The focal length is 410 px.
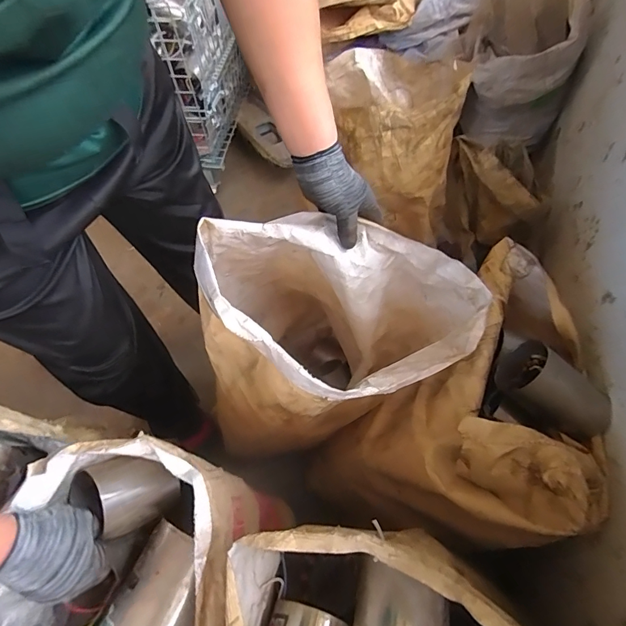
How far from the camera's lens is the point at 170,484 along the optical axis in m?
0.536

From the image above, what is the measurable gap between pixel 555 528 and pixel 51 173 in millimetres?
683

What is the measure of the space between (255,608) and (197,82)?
1339 millimetres

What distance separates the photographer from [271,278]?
789 mm

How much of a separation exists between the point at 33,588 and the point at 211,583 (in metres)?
0.183

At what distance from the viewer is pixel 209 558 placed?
16.99 inches

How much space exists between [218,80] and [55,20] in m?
1.275

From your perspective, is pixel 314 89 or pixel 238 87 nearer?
pixel 314 89

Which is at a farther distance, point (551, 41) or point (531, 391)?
point (551, 41)

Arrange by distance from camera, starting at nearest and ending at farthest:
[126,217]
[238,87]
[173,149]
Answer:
[173,149] < [126,217] < [238,87]

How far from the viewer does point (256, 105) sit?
1.706 m

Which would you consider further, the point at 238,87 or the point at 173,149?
the point at 238,87

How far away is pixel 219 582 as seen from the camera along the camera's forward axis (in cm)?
42.5

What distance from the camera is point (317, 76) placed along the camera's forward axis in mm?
464

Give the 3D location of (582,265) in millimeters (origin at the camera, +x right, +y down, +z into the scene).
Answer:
(575, -102, 870)

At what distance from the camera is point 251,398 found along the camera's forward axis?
2.063ft

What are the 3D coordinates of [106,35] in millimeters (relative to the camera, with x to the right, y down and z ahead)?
(-154, -207, 304)

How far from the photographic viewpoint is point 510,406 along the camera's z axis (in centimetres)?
61.0

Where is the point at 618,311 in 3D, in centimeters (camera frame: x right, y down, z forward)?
(48.2, -0.2, 64.4)

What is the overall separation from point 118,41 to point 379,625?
55.7cm

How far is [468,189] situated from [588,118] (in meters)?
0.448

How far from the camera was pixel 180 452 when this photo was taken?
0.481 m

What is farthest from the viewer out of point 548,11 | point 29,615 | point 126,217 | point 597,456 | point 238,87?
point 238,87
